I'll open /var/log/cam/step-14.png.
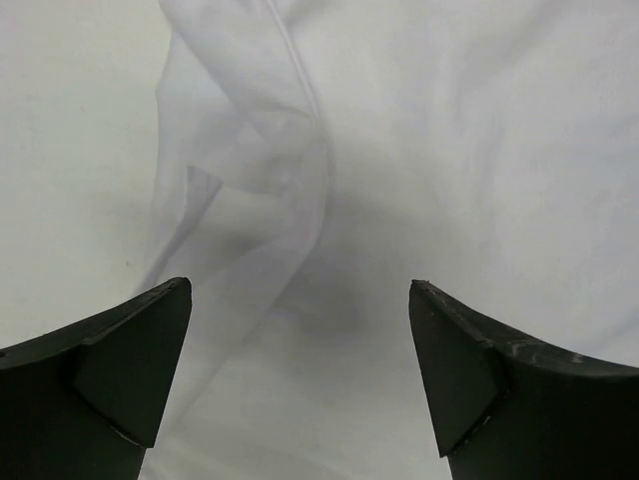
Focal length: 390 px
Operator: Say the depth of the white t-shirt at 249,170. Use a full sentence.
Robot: Seen from the camera, the white t-shirt at 249,170 lies at a depth of 21.0 centimeters.
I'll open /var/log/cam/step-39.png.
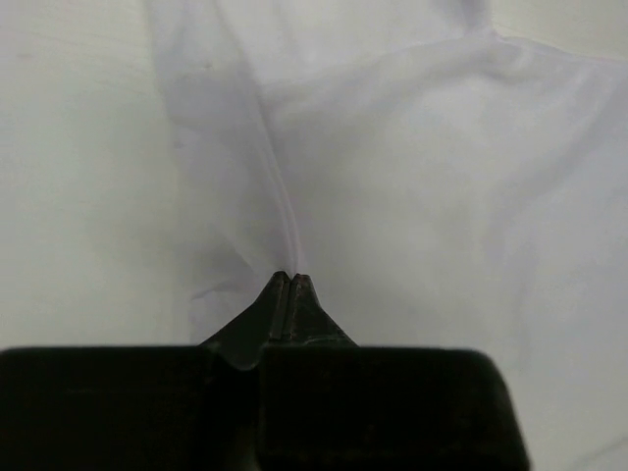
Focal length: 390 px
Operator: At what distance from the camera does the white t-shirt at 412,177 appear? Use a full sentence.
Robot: The camera sees the white t-shirt at 412,177 at a depth of 17.6 centimeters.
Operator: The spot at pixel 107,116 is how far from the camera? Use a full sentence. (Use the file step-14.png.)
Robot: The spot at pixel 107,116 is at a depth of 20.6 centimeters.
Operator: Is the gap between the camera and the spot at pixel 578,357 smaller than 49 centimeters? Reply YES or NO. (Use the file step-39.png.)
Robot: YES.
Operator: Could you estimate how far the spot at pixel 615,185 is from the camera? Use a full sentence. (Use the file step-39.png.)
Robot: Seen from the camera, the spot at pixel 615,185 lies at a depth of 17.8 centimeters.
